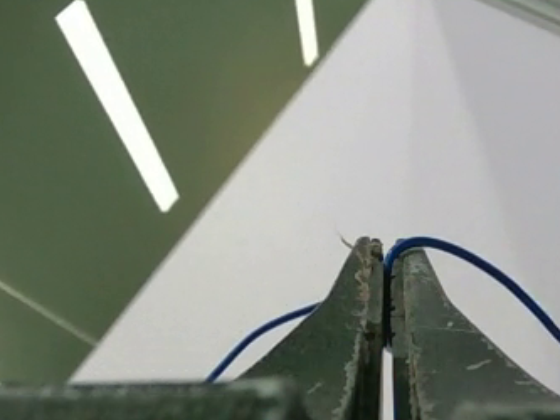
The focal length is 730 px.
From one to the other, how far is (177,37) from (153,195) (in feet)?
0.89

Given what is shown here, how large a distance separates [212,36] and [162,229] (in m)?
0.33

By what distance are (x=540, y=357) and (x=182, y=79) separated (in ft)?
3.40

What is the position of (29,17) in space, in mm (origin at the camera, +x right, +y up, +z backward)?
(-385, 302, -1186)

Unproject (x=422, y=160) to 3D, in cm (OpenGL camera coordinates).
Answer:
(17.1, 5.9, -85.1)

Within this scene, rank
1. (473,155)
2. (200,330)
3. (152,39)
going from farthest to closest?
(152,39)
(473,155)
(200,330)

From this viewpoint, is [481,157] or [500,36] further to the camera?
[500,36]

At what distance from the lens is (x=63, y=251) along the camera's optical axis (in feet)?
3.21

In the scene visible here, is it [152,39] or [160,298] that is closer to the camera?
[160,298]

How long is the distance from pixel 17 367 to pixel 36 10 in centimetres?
57.2

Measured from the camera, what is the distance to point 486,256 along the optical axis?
78.7 centimetres

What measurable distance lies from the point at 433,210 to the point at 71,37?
0.65 m

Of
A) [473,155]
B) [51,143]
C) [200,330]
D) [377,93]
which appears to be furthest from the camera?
[51,143]

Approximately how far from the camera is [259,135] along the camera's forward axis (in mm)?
1000

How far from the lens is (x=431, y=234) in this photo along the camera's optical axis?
0.81 meters

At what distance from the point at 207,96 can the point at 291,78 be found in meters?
0.12

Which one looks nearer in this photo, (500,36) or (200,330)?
(200,330)

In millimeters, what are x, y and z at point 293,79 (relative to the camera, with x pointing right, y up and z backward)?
(22, 187, -1042)

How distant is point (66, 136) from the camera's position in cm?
106.5

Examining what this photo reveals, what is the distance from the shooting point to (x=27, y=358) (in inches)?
36.11

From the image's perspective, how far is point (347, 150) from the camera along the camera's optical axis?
2.855 ft

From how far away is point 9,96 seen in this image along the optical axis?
1.11 meters

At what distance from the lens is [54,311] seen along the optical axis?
3.095 ft
